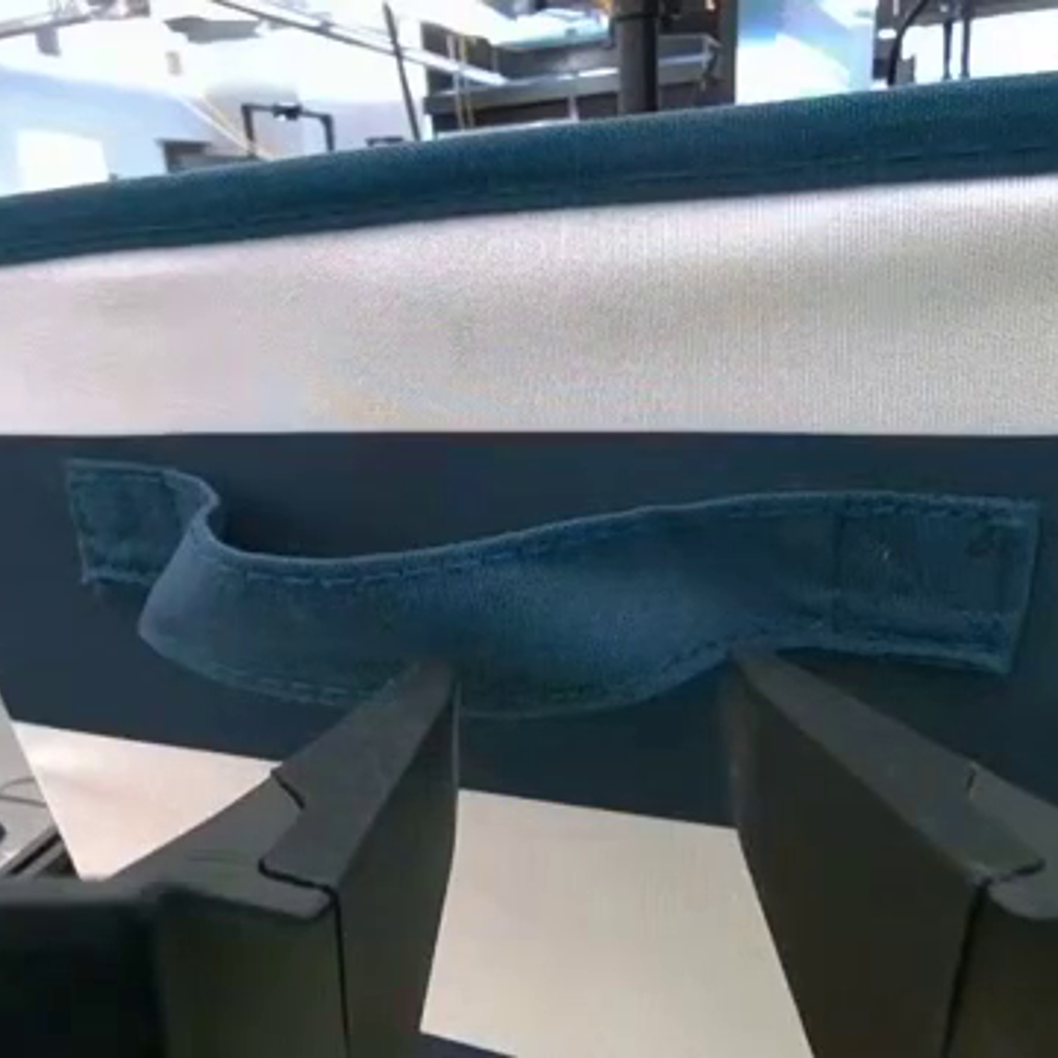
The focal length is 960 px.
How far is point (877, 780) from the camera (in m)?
0.073
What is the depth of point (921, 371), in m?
0.103
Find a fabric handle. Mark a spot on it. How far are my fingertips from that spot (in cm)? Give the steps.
Where the fingertips would meet: at (589, 704), depth ≈ 11.0 cm
Fabric handle: at (574, 612), depth ≈ 11.6 cm
Forward = object depth - fingertip depth = 11.6 - 11.0 = 0.6 cm
Right of the fingertips ≈ -0.1 cm
Down from the fingertips ≈ -1.0 cm
Distance = √(forward² + right² + down²) = √(0.6² + (-0.1)² + (-1.0)²) = 1.2 cm
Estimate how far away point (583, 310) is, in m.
0.113
